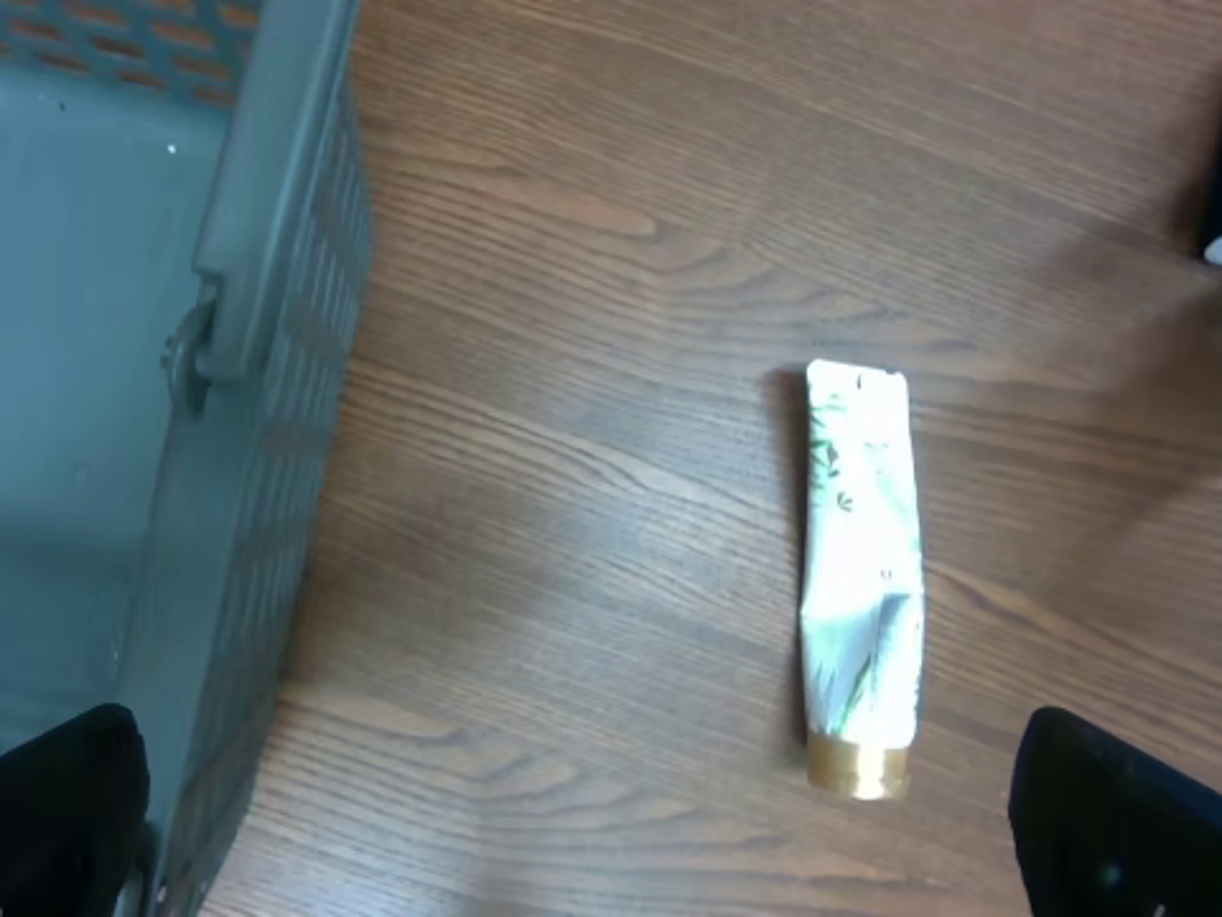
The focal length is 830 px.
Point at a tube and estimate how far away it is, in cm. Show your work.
Position in the image: (864, 574)
Opposite edges: (861, 368), (861, 798)
Apparent size = 798 - 368 = 430 px
Actual size ≈ 21.1 cm
Depth = focal length · actual size / apparent size = 830 · 21.1 / 430 = 40.7 cm
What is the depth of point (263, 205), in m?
0.147
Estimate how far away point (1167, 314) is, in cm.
45.7
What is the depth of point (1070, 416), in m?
0.451
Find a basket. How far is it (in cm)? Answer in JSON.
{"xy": [3, 434], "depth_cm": 40.0}
